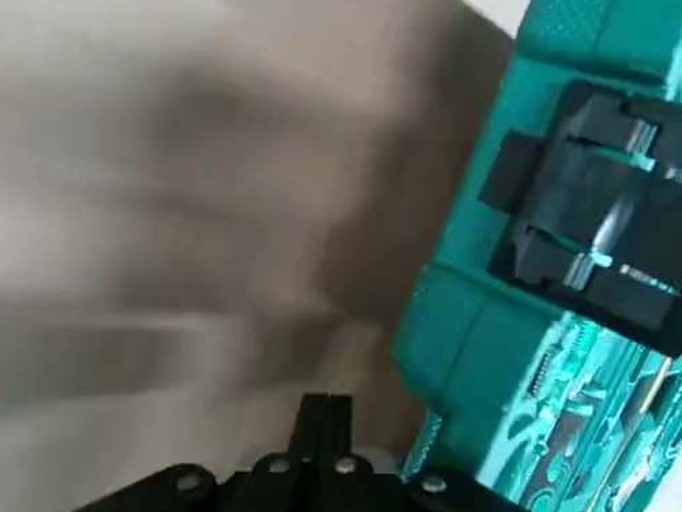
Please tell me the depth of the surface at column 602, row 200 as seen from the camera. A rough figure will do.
The depth is 10 centimeters.
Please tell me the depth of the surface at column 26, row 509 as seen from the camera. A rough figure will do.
The depth is 16 centimeters.
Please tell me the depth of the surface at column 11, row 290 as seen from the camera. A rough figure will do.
The depth is 14 centimeters.
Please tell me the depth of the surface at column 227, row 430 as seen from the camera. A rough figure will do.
The depth is 20 centimeters.
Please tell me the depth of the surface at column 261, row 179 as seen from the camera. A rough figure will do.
The depth is 16 centimeters.
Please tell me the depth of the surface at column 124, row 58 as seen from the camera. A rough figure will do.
The depth is 13 centimeters.
